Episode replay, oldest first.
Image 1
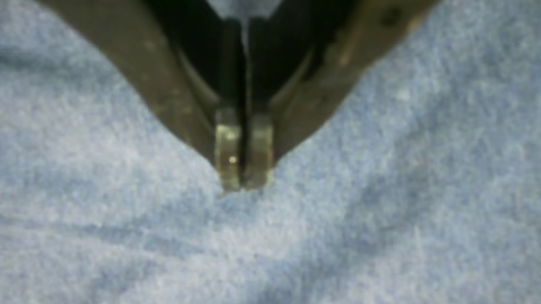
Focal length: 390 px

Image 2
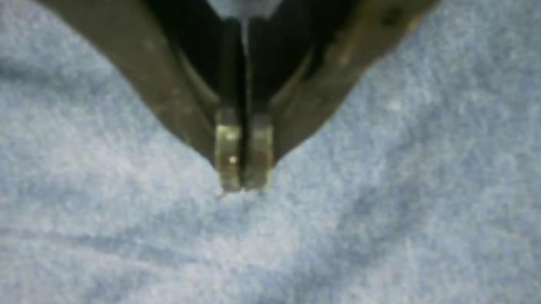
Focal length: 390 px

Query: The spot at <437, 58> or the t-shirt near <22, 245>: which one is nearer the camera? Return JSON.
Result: {"answer": "spot at <437, 58>"}
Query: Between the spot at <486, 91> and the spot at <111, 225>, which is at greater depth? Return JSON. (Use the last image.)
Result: {"answer": "spot at <111, 225>"}
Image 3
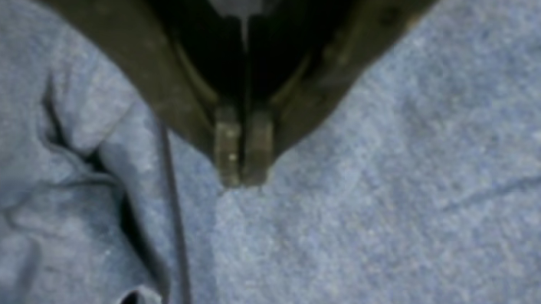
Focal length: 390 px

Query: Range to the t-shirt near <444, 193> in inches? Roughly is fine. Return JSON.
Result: {"answer_in": 5}
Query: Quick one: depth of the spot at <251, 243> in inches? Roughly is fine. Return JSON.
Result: {"answer_in": 6}
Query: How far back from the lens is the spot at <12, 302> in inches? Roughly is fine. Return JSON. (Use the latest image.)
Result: {"answer_in": 8}
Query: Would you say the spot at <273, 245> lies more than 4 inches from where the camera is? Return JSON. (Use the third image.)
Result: {"answer": true}
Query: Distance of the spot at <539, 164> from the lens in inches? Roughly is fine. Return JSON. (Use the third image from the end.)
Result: {"answer_in": 6}
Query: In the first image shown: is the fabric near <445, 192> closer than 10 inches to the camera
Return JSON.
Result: {"answer": true}
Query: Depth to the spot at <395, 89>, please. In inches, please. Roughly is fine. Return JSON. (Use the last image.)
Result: {"answer_in": 5}
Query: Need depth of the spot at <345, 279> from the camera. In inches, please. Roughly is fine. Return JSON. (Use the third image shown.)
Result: {"answer_in": 6}
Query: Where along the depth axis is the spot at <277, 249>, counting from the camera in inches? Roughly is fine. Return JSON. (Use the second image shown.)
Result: {"answer_in": 7}
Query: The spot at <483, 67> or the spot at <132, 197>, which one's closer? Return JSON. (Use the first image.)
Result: {"answer": "spot at <483, 67>"}
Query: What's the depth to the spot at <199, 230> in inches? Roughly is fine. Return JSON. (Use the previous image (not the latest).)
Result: {"answer_in": 7}
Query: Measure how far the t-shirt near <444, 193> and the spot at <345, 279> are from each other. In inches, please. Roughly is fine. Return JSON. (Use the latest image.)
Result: {"answer_in": 2}
